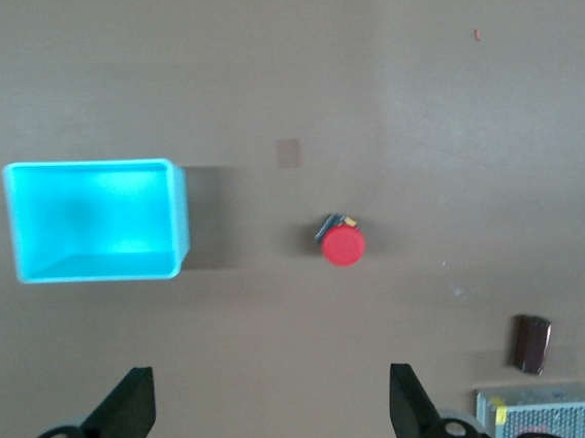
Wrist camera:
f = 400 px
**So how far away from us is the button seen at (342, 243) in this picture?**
0.361 m

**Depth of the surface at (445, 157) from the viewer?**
0.426 m

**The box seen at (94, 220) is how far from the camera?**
0.430 m

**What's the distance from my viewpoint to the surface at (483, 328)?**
0.454 m

